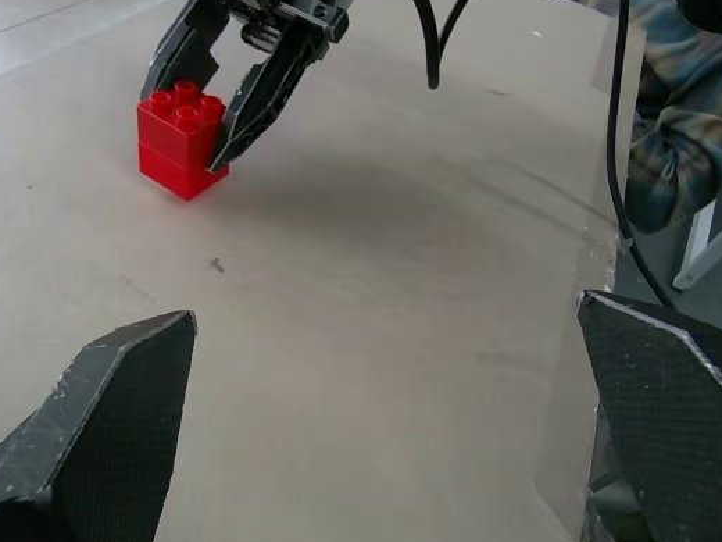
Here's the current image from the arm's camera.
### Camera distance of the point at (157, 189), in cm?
That's 26.6 cm.

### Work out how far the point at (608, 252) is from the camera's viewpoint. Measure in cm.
30.6 cm or so.

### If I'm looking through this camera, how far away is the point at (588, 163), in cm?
Estimated at 37.2 cm.

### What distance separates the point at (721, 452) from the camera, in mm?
About 65 mm.

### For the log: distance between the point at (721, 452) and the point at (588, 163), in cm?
Estimated: 33.8 cm.

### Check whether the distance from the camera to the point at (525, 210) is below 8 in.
No.

